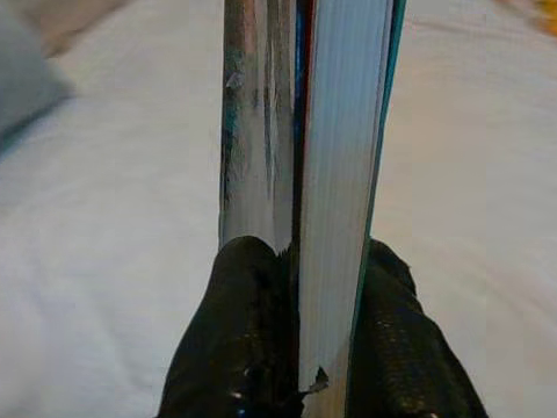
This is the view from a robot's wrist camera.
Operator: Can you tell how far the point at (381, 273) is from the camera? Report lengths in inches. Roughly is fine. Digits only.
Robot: 3
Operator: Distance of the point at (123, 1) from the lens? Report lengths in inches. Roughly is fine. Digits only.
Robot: 38
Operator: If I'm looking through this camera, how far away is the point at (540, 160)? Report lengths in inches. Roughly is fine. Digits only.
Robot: 17
